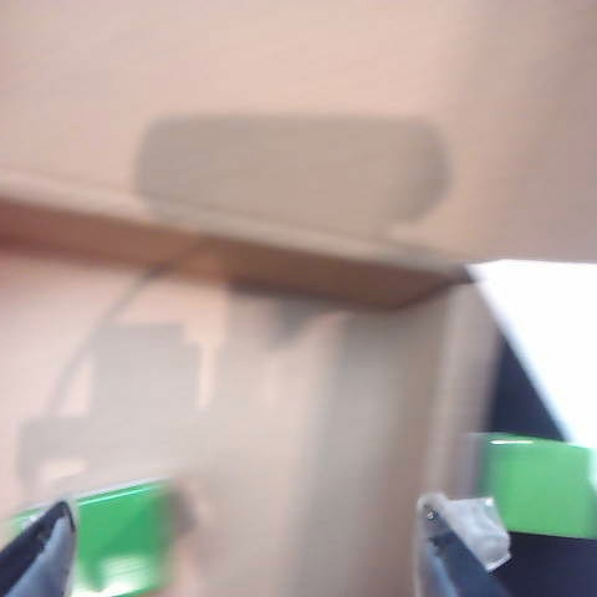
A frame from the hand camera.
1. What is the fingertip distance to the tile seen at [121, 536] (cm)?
10.2 cm.
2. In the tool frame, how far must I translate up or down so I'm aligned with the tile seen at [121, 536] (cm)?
Down 7.2 cm.
